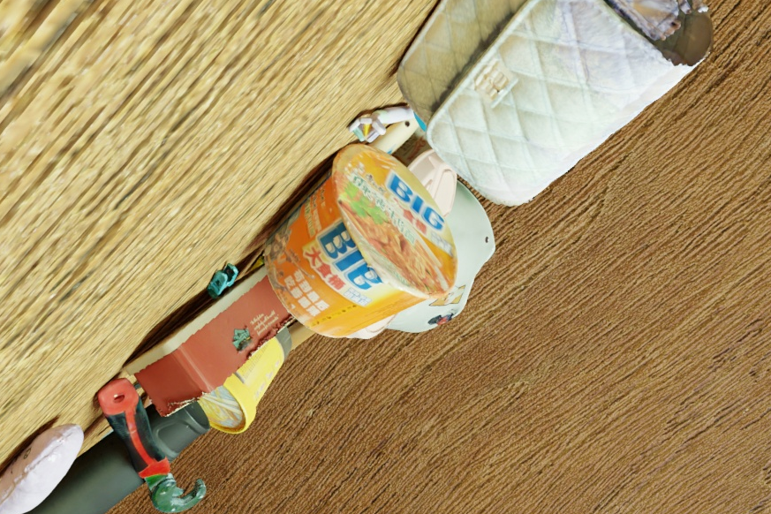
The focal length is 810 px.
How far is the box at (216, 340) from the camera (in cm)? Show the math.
Opposite edges: (147, 395), (278, 299)
Physical size ≈ 14.9 cm
Size in pixels = √((278 - 147)² + (395 - 299)²) = 162 px
Distance from the camera = focal length · physical size / size in pixels = 810 · 14.9 / 162 = 74.5 cm
